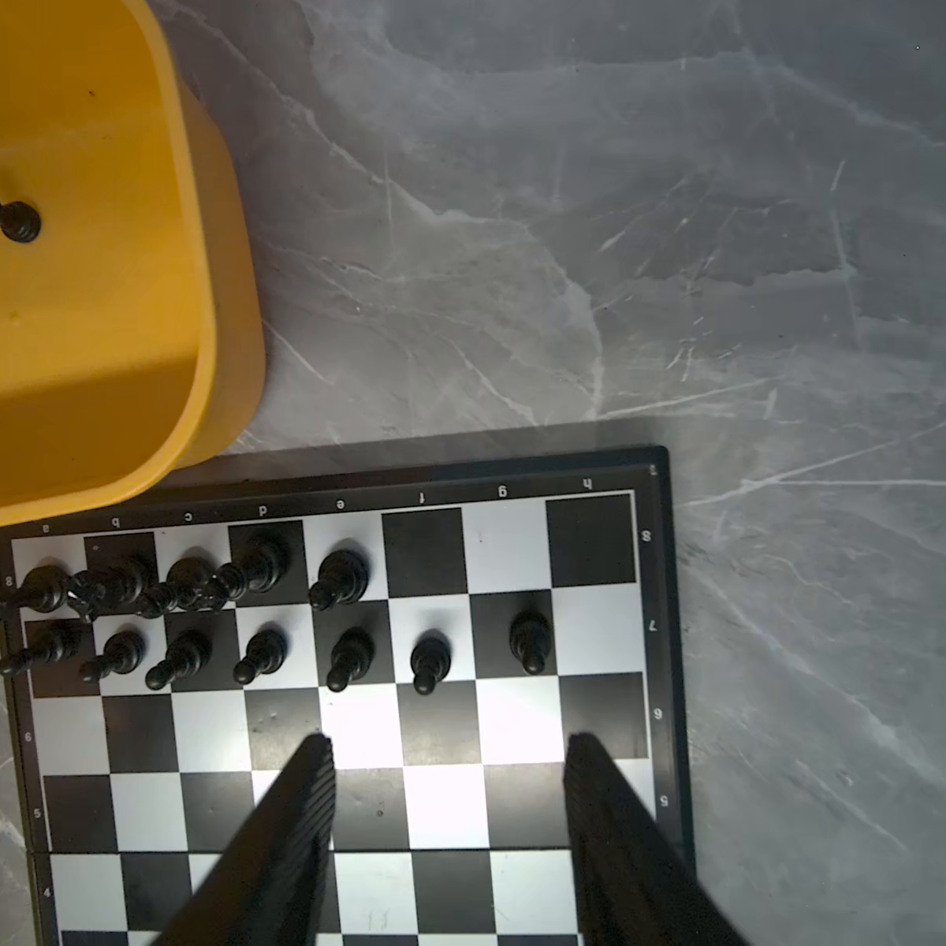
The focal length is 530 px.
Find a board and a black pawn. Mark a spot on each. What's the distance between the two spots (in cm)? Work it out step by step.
Board: at (147, 770), depth ≈ 22.3 cm
Black pawn: at (269, 645), depth ≈ 20.9 cm
Offset in the image plane ≈ 7.8 cm
Depth offset = 22.3 − 20.9 = 1.4 cm
Total distance = √(offset in the image plane² + depth offset²) = √(7.8² + 1.4²) = 7.9 cm
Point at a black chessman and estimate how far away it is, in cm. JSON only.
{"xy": [42, 589], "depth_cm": 21.4}
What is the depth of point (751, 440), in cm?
20.9
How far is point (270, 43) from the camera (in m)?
0.221
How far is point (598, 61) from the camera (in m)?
0.209
